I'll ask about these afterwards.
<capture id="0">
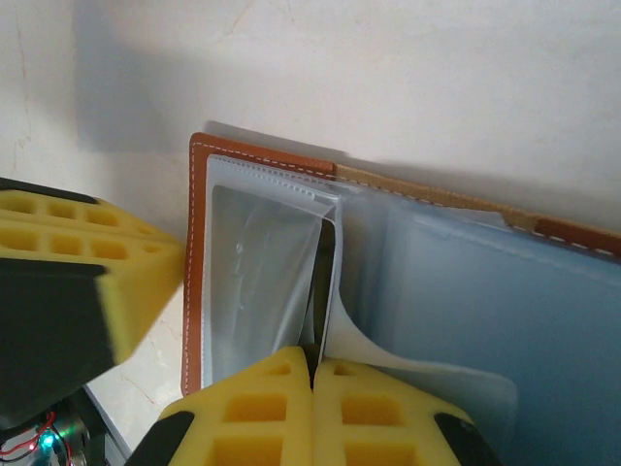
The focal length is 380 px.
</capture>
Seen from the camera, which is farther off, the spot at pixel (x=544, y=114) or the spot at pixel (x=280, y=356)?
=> the spot at pixel (x=280, y=356)
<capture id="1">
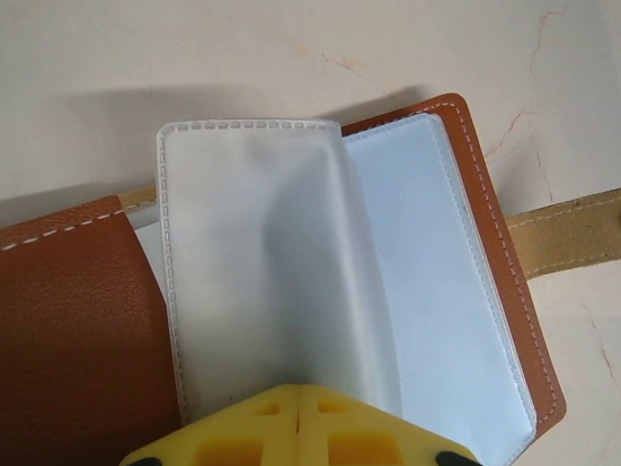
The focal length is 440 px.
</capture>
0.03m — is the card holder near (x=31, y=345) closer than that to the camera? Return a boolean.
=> false
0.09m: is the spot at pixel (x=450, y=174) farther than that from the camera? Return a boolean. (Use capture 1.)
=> true
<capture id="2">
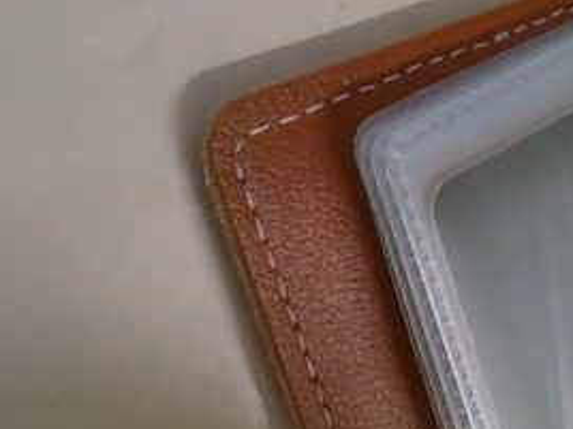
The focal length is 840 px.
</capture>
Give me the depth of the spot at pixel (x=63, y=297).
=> about 0.074m
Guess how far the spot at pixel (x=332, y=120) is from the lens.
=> about 0.079m
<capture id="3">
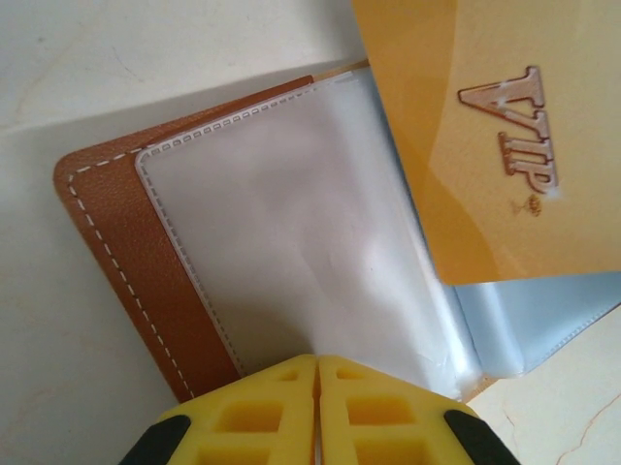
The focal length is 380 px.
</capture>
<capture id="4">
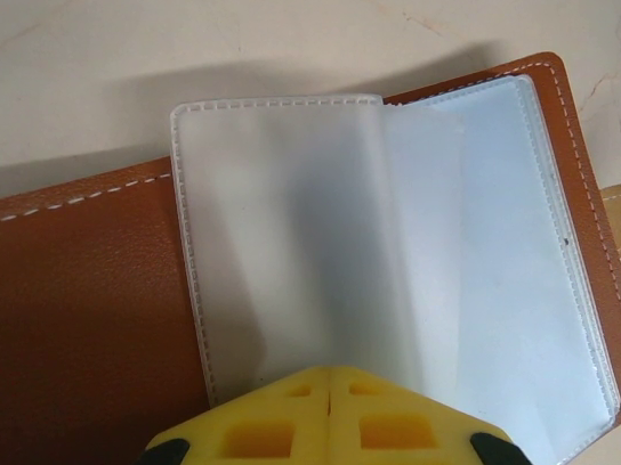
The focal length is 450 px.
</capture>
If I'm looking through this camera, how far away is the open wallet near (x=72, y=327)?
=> about 0.072m
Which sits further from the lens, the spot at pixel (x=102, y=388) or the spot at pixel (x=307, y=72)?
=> the spot at pixel (x=307, y=72)
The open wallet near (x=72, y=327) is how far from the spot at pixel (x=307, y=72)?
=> about 0.069m
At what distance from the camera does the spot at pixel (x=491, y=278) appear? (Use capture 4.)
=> about 0.103m
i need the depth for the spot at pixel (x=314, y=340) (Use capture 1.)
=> about 0.088m
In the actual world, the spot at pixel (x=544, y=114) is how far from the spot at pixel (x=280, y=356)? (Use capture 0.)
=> about 0.070m
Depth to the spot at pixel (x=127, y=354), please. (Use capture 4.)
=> about 0.076m
